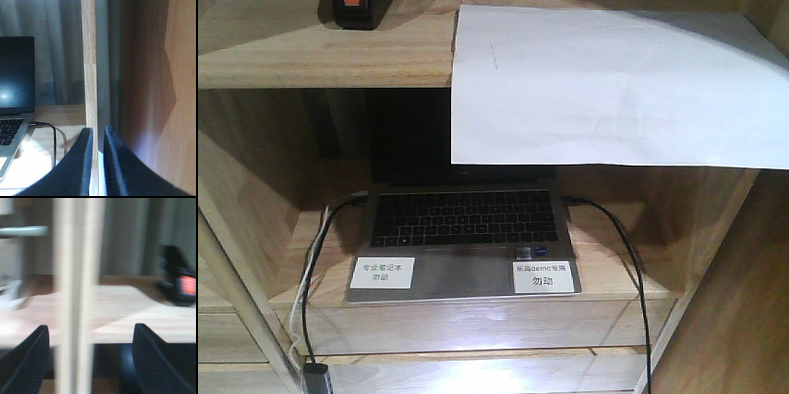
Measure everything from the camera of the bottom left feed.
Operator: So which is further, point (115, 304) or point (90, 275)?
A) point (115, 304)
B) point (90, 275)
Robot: A
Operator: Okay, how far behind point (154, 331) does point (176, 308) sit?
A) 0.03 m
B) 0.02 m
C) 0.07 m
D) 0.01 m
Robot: C
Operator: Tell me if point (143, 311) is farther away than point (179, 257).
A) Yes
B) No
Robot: B
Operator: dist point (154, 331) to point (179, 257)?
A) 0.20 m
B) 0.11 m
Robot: A
